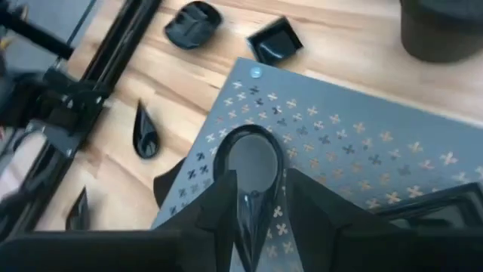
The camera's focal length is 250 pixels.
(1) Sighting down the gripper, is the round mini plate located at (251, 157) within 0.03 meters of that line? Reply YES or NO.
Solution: YES
